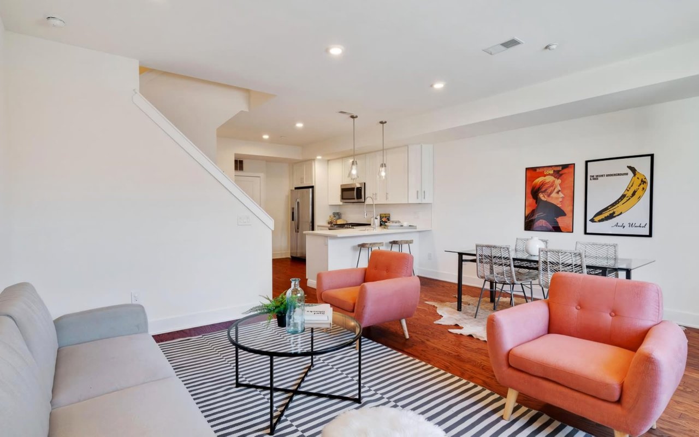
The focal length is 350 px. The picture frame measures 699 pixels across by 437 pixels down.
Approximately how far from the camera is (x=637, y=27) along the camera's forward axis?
282 cm

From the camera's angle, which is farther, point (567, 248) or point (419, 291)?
point (567, 248)

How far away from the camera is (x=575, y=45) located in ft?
10.3

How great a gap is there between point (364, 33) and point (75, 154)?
9.04 feet

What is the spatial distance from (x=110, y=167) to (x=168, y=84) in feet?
5.37

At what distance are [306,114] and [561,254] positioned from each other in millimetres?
3847

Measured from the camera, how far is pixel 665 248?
3.94 m

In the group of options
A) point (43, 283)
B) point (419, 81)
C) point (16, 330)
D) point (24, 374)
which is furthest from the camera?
point (419, 81)

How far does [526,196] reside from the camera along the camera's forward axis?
5.09 meters

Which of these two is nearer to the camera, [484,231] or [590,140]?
[590,140]

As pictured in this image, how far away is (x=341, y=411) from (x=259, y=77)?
3363 millimetres

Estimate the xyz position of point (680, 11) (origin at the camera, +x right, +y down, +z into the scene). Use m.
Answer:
(2.43, -1.52, 2.60)

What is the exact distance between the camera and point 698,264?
3756 mm

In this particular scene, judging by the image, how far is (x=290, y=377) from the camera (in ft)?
8.63

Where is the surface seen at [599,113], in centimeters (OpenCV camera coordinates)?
(304, -128, 432)

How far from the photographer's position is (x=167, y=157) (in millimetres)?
3596

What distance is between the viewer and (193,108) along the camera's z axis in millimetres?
4617

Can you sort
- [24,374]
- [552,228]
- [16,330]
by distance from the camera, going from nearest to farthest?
[24,374] < [16,330] < [552,228]

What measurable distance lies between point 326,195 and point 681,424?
6917 millimetres

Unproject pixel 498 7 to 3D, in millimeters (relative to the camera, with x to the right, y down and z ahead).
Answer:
(1064, -1509, 2535)

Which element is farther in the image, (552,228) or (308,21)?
(552,228)

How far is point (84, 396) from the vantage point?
62.8 inches

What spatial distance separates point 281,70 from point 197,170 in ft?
4.50
